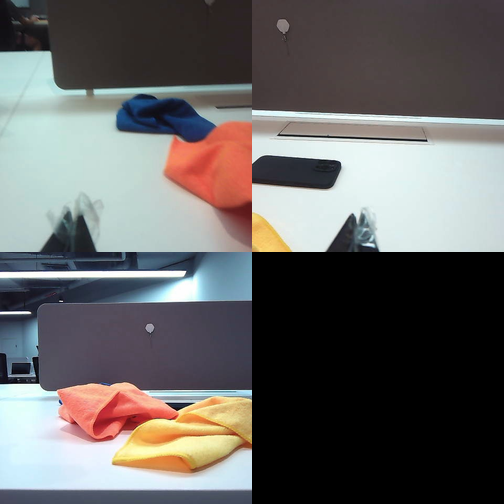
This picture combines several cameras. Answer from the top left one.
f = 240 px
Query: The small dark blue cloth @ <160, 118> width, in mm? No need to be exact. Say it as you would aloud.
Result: Seventy-nine millimetres.
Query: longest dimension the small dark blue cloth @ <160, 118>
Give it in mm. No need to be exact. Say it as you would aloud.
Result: Two hundred three millimetres.
